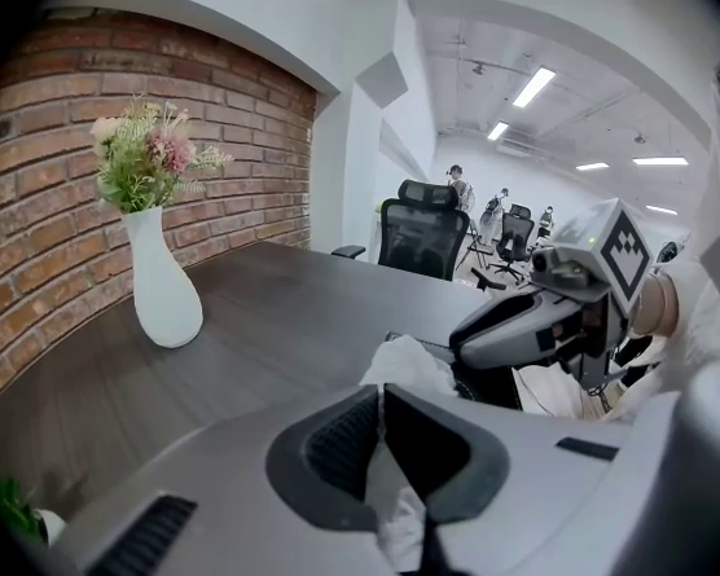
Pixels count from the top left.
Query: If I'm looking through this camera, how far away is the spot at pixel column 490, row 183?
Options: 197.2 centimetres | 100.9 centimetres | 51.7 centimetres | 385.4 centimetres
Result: 385.4 centimetres
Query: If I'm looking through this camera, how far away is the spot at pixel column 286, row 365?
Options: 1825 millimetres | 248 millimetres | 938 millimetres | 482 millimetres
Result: 248 millimetres
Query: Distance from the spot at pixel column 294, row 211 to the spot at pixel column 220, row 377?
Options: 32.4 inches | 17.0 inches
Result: 32.4 inches
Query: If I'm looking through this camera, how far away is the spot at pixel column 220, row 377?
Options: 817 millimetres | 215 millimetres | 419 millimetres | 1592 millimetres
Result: 215 millimetres
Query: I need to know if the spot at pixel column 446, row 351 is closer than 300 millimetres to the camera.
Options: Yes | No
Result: Yes
